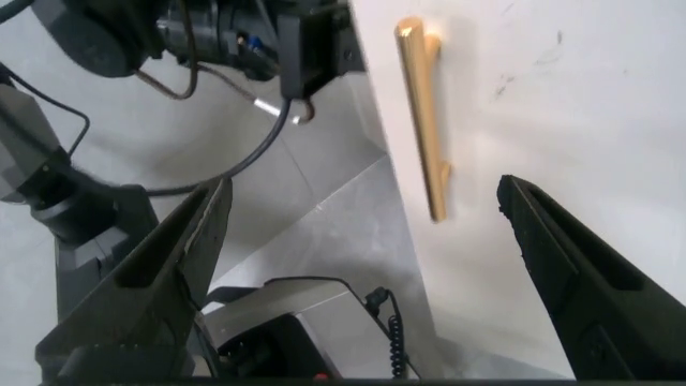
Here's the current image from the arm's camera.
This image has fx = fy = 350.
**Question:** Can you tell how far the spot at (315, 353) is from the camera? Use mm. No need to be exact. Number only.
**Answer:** 744

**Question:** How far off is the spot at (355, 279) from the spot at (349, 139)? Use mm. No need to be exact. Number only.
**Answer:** 368

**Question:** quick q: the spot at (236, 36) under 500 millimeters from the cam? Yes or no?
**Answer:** Yes

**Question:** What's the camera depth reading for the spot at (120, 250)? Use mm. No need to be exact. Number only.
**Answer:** 532

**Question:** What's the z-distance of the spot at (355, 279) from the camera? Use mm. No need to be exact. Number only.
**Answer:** 839

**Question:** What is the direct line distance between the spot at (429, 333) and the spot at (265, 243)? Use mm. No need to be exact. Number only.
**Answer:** 520

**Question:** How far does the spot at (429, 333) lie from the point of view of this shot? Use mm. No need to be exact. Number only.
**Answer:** 723

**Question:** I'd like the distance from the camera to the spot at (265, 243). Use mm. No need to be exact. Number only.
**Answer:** 1018

